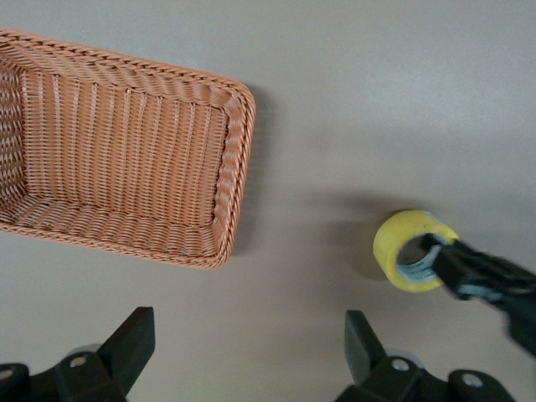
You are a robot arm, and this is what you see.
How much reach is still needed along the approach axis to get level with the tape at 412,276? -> 30.1 centimetres
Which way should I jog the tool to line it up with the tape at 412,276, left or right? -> Right
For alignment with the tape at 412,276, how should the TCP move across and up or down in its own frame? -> Right: 21.6 centimetres, down: 6.9 centimetres
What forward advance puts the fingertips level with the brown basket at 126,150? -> 29.3 centimetres
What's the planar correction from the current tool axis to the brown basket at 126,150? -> Left: 19.0 centimetres, up: 11.2 centimetres
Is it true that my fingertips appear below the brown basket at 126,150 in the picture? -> Yes
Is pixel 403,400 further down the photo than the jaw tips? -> Yes
